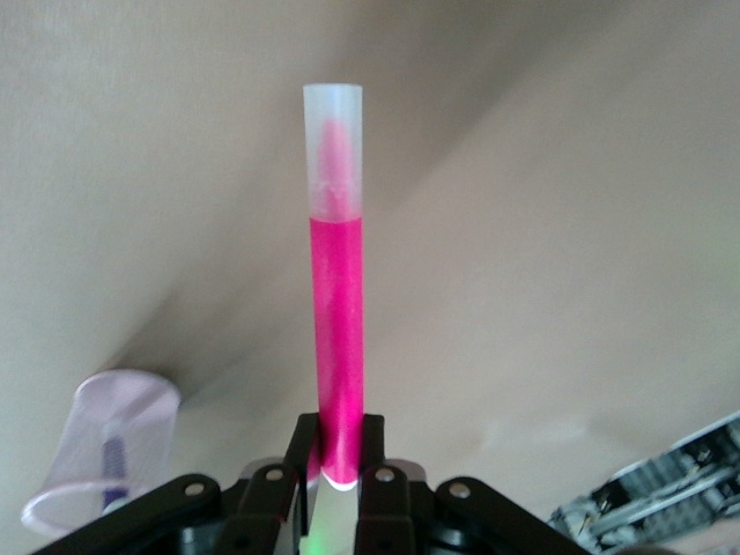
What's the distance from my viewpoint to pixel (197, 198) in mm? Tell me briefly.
273 mm.
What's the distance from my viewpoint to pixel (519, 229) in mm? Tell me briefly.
332 mm.
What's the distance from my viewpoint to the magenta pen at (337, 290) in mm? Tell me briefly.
129 mm.
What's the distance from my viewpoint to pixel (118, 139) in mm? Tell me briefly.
242 mm.
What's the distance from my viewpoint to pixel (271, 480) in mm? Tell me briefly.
116 mm.
